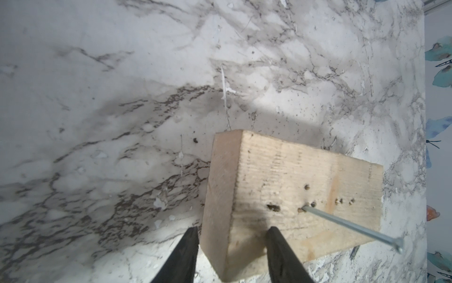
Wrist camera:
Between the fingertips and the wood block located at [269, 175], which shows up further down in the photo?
the fingertips
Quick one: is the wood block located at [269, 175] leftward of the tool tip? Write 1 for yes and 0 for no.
0
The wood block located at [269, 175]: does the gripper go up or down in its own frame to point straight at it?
up
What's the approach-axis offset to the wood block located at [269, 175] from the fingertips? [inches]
0.6 in
